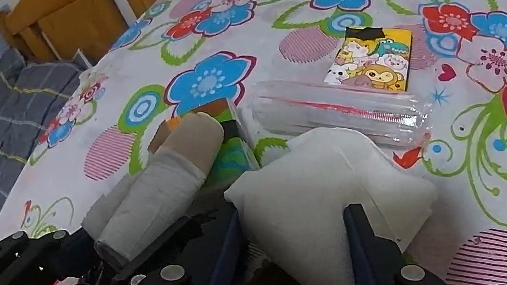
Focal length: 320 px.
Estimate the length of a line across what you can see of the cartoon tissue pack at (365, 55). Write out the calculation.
Real size ≈ 5.0 cm
Opposite edges: (337, 52), (410, 62)
Size in pixels = √((410 − 337)² + (62 − 52)²) = 74 px
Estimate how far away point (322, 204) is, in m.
0.111
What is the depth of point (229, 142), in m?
0.180
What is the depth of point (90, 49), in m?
0.820
